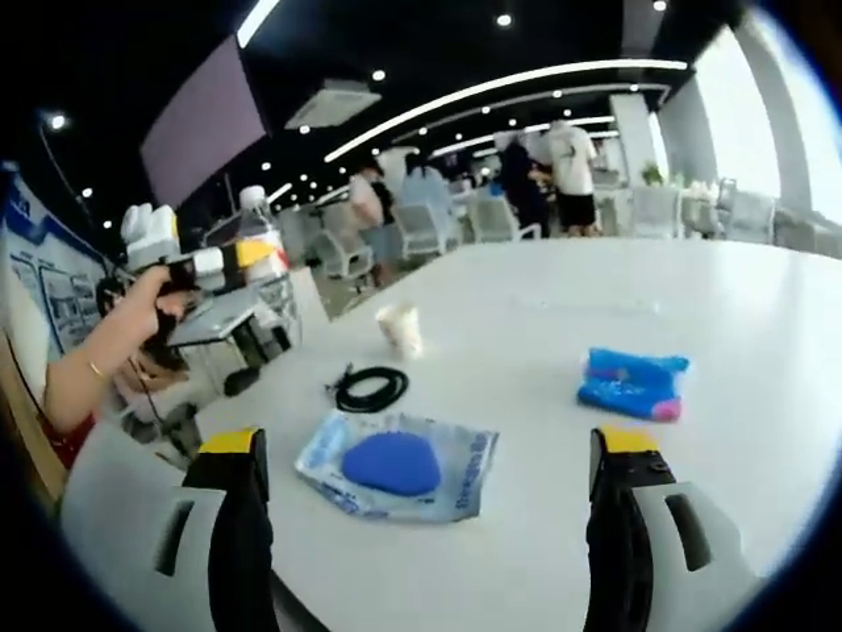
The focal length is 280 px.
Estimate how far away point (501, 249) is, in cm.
100.2
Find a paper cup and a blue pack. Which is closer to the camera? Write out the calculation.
Paper cup: pixel (408, 339), depth ≈ 44.7 cm
Blue pack: pixel (633, 385), depth ≈ 24.4 cm
Comparison: 24.4 < 44.7
Closer: blue pack
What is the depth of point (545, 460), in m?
0.221
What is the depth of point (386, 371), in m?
0.423
